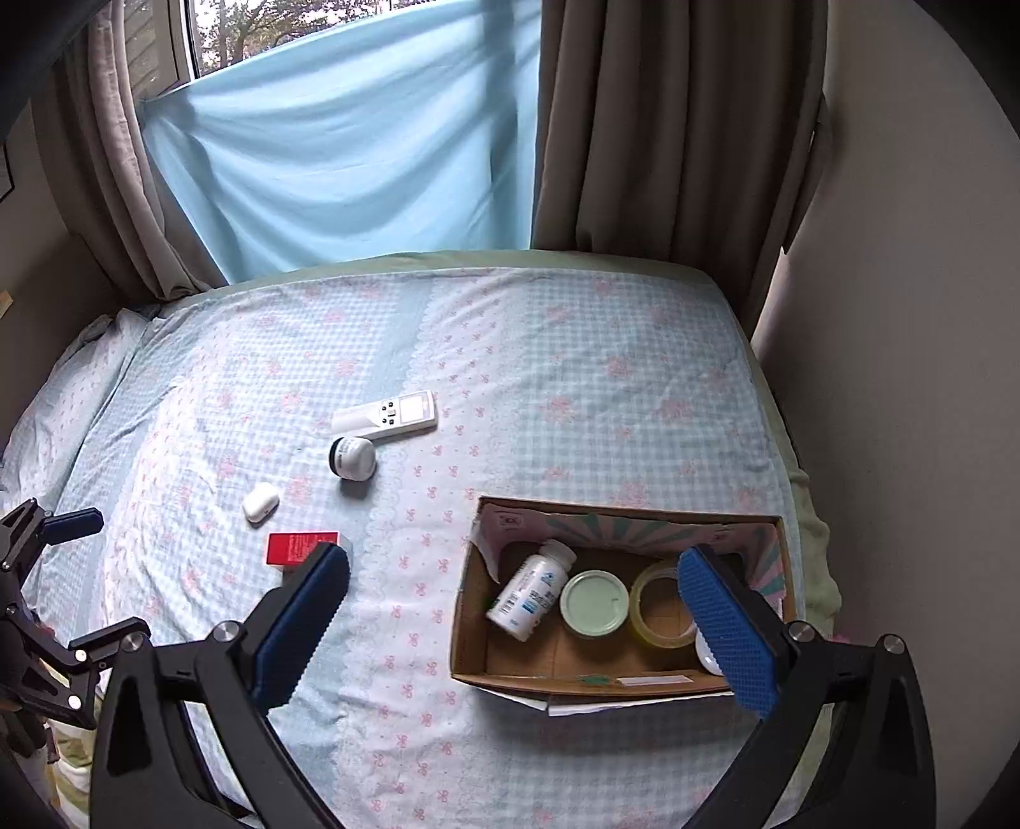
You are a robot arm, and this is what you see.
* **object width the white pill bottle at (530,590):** 4.9cm
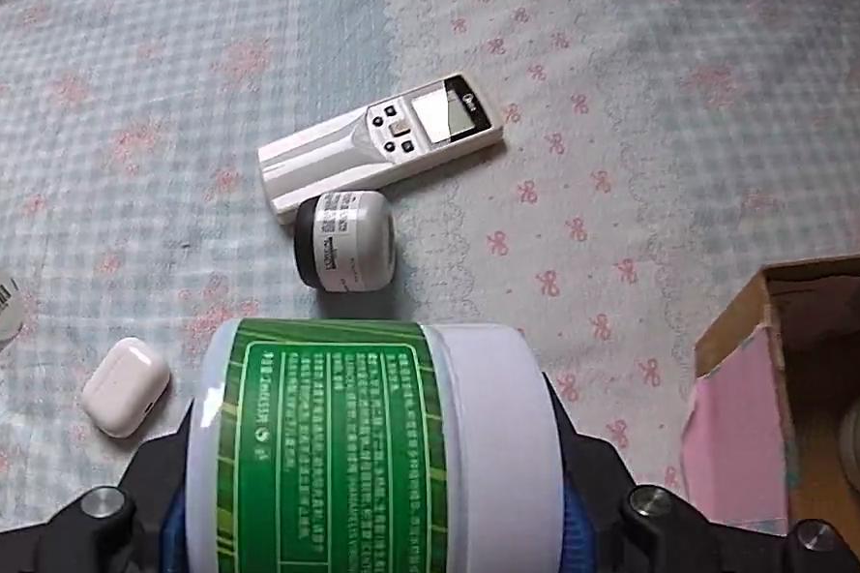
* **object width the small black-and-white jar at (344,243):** 5.3cm
